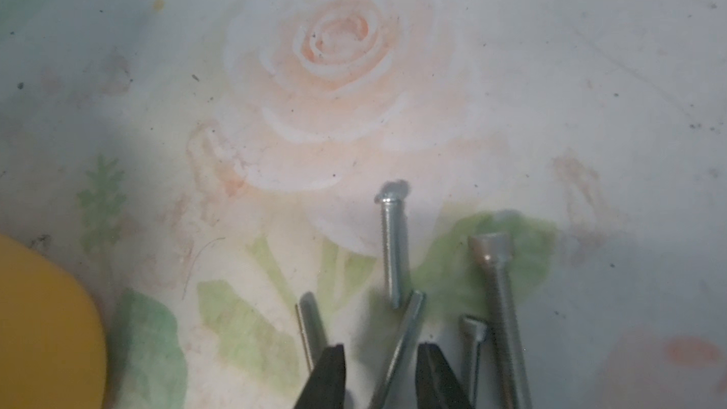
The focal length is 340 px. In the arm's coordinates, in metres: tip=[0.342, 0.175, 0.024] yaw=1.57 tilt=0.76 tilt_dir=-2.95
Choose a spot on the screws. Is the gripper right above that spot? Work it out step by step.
Screws: pixel (394, 248)
Where the gripper would land: (381, 350)
Error right in the image ≈ 0.004 m
Error up in the image ≈ 0.029 m
Image right, in the arm's axes = (cos(yaw), sin(yaw)) = (cos(1.57), sin(1.57)) = (0.001, 1.000)
Image up, in the arm's axes = (-sin(yaw), cos(yaw)) = (-1.000, 0.001)
Move = error right × image right + error up × image up = 0.004 × (0.001, 1.000) + 0.029 × (-1.000, 0.001) = (-0.029, 0.004) m
New position = tip + move = (0.342, 0.175) + (-0.029, 0.004) = (0.313, 0.179) m
Length of the move = √((-0.029)² + 0.004²) = 0.029 m
Lined up (within 0.02 m)? 0.029 ≥ 0.02, so no
